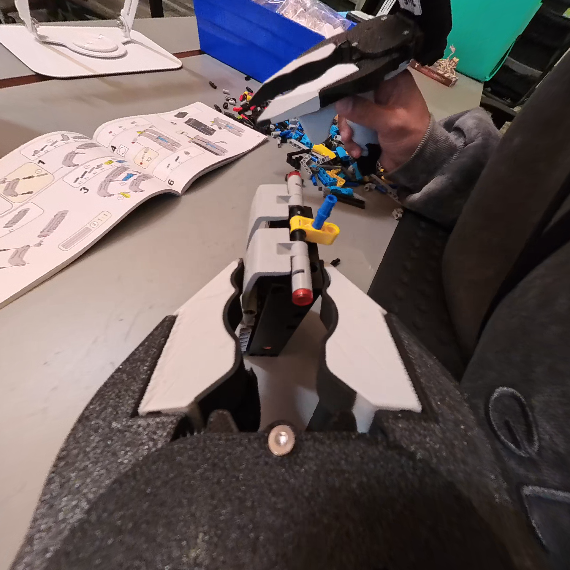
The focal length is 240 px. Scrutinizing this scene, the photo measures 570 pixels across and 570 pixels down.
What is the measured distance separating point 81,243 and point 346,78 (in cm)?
27.0

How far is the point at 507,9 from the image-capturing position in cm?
85.4

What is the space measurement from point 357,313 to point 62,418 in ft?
0.599

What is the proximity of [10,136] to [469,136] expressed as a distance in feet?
1.642

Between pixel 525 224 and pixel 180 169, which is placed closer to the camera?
pixel 525 224

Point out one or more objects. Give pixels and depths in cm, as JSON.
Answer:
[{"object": "grey table", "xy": [129, 295], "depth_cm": 19.2}]

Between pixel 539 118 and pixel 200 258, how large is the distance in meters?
0.293

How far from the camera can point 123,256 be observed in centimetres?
20.9

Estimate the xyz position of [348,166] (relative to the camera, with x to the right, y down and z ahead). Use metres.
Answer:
(0.098, -0.183, 0.368)

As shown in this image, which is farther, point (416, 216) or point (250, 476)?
point (416, 216)

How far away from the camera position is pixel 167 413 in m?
0.060

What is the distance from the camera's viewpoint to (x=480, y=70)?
98.8 cm

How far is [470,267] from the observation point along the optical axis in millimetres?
214

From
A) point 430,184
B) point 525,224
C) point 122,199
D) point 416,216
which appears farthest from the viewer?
point 416,216

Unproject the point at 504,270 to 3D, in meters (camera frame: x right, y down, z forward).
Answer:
(0.166, -0.011, 0.181)

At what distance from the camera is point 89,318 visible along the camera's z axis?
0.176m

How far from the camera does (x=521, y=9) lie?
2.752ft

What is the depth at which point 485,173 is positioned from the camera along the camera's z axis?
0.724ft
